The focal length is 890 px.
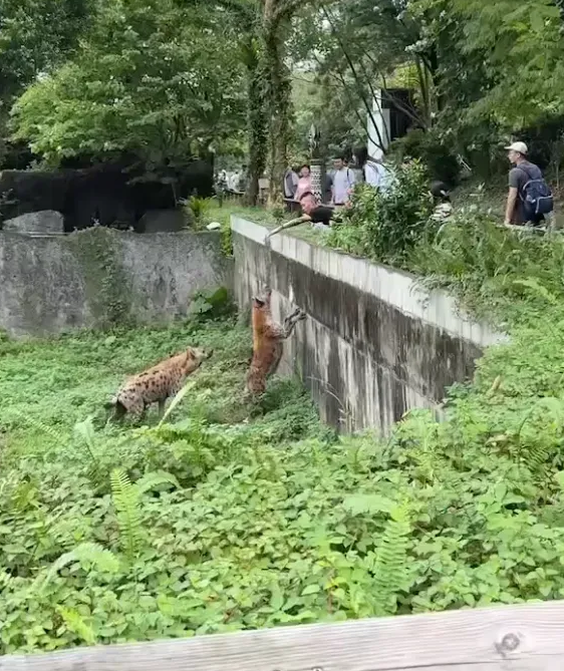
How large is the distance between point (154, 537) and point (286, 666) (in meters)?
1.78

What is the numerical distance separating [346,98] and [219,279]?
1143cm

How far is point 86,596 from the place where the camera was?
260 centimetres

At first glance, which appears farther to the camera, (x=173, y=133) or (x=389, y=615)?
(x=173, y=133)

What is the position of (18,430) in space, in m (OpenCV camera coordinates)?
(-2.78, 1.01, 9.48)

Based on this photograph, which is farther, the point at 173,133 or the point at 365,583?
the point at 173,133

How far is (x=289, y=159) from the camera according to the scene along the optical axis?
1480 centimetres

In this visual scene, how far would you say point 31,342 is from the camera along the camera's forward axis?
46.5 feet

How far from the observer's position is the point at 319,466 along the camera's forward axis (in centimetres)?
379

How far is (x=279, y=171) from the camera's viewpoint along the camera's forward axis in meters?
14.3

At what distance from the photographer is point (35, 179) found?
22.0 meters

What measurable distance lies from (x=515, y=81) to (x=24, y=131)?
38.5ft

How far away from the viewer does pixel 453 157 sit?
64.8 ft

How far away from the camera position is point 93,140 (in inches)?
772

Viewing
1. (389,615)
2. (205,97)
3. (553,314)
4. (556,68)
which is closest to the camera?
(389,615)

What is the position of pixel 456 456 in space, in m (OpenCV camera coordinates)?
(0.70, 0.49, 3.61)

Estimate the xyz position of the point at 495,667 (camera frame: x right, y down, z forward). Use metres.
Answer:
(0.34, 0.52, 1.42)

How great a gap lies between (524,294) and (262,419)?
4.45 meters

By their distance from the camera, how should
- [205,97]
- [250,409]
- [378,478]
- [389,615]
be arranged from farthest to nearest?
[205,97] → [250,409] → [378,478] → [389,615]

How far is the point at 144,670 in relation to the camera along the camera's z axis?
1.43m

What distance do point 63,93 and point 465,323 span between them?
53.1 feet

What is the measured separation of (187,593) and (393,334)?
14.0 ft

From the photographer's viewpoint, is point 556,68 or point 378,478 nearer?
point 378,478
